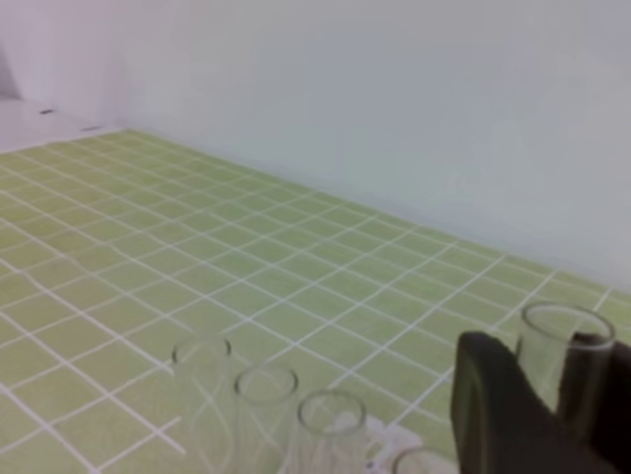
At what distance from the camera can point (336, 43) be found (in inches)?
24.65

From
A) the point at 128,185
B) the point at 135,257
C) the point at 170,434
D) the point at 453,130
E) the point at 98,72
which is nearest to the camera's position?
the point at 170,434

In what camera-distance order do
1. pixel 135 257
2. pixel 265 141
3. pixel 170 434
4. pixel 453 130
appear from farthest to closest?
pixel 265 141 > pixel 453 130 > pixel 135 257 > pixel 170 434

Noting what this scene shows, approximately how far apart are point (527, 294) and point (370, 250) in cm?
14.3

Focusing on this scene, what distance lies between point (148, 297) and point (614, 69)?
40.4 cm

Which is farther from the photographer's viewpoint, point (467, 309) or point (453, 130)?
point (453, 130)

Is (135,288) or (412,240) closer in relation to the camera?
(135,288)

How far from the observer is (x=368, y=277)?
0.51 metres

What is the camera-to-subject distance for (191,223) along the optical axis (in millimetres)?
592

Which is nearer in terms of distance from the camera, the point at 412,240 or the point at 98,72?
the point at 412,240

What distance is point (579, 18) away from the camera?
0.48m

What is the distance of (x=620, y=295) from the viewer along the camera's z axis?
20.02 inches

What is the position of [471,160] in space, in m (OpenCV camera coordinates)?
(0.159, -0.089, 0.574)

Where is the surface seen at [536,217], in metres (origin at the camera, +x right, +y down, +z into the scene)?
(0.212, -0.033, 0.552)

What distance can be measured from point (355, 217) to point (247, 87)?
225 mm

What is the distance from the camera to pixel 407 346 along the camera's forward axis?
422 mm

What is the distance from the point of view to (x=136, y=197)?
2.125 ft

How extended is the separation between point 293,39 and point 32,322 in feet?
1.35

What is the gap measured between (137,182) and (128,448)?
0.43m

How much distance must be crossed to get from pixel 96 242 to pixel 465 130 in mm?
357

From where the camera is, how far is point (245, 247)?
550 millimetres

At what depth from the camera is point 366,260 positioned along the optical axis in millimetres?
541

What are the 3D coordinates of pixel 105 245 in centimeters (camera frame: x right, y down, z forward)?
(-17.8, -0.8, 53.7)
